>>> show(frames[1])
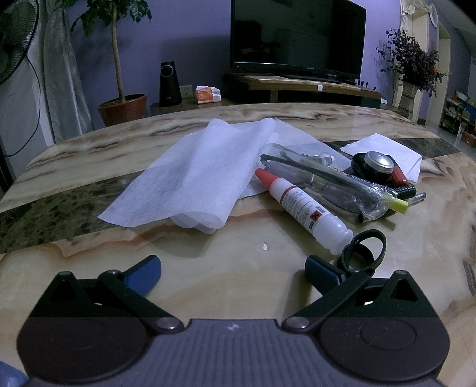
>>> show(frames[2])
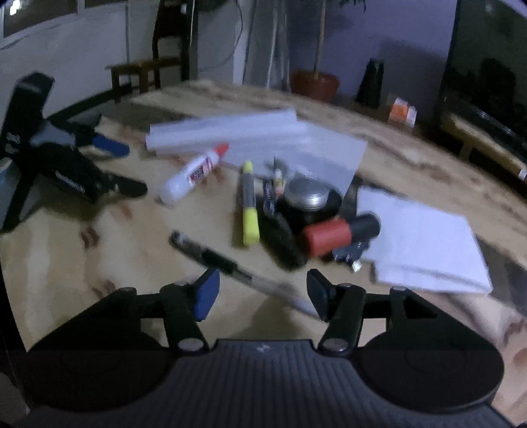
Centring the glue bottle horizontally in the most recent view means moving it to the right.
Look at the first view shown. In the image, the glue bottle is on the right.
